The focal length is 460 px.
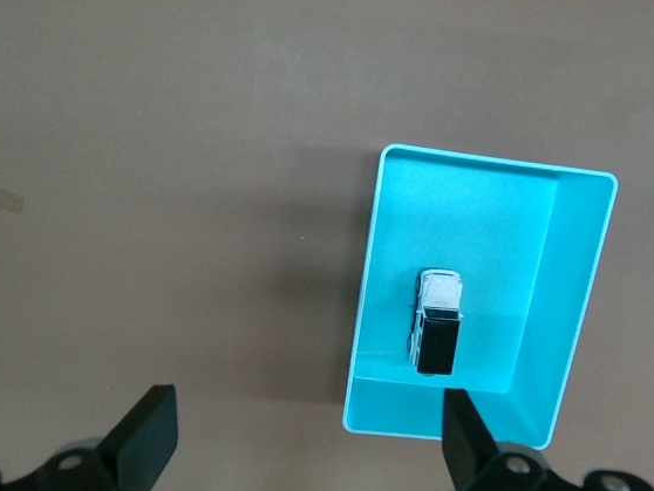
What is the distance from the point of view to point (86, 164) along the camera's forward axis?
0.542 metres

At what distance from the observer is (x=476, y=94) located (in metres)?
0.514

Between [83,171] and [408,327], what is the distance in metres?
0.441

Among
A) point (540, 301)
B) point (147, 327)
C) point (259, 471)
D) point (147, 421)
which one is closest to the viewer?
point (147, 421)

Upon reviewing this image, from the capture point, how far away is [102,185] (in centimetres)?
54.8

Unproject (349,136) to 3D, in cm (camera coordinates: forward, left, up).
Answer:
(52.9, -2.7, 12.8)

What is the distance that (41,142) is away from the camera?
0.537 metres

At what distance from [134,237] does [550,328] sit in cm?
51.1

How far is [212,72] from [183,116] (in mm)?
61

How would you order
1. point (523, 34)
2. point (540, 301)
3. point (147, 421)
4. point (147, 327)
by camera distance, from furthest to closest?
point (147, 327)
point (540, 301)
point (523, 34)
point (147, 421)

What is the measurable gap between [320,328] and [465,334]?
0.621 ft

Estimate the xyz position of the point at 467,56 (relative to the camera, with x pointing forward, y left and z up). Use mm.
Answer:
(505, -160, 216)

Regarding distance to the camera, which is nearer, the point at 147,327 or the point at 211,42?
the point at 211,42

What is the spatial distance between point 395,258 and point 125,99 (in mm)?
369

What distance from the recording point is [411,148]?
429 millimetres

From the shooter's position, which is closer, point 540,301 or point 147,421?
point 147,421

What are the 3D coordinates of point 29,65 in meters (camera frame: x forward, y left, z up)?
(0.517, 0.336, 0.205)

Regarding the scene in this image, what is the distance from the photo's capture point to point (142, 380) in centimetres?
61.1

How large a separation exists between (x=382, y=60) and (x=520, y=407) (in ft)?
1.510

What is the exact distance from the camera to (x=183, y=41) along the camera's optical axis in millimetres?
507

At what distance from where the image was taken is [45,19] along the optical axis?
50.4 cm

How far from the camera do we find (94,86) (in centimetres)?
52.1

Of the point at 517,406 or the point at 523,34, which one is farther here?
the point at 517,406
